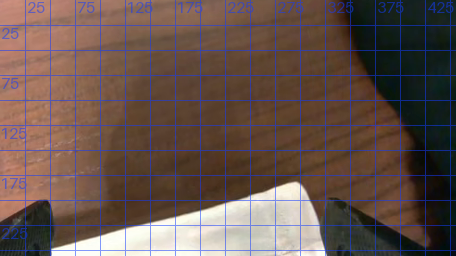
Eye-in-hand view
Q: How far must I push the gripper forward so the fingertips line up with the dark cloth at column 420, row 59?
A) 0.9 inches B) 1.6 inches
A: B
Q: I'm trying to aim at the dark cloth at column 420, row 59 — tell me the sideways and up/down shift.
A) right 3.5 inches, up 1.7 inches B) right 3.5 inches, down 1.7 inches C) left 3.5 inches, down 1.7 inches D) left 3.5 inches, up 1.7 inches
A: A
